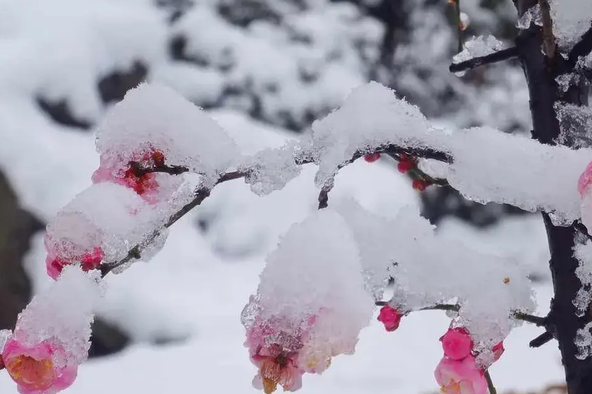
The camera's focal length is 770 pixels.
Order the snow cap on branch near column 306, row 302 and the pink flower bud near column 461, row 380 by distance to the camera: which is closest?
The snow cap on branch.
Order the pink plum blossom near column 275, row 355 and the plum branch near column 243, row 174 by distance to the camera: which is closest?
The pink plum blossom.
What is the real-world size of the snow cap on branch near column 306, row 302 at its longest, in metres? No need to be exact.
close to 0.05 metres
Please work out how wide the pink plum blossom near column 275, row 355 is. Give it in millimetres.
20 millimetres or so.
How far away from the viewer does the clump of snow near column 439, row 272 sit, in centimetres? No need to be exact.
Roughly 28 centimetres from the viewpoint.
